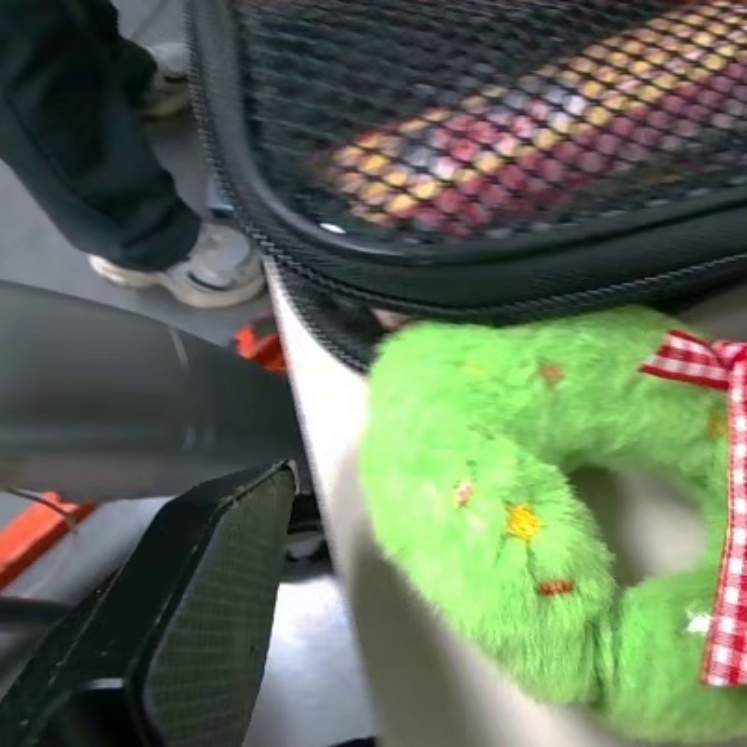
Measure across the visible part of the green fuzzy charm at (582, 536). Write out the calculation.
True size ≈ 6.2 cm
Opposite edges: (490, 328), (672, 740)
Apparent size = √((672 - 490)² + (740 - 328)²) = 450 px
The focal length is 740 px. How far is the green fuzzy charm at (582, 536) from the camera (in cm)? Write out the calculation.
Distance from the camera = focal length × true size / apparent size = 740 × 6.2 / 450 = 10.2 cm
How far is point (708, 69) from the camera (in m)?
0.125
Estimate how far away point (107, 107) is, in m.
0.843
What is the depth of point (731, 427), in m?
0.103
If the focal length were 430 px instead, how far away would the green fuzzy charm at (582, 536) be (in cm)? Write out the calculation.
Distance from the camera = focal length × true size / apparent size = 430 × 6.2 / 450 = 5.9 cm
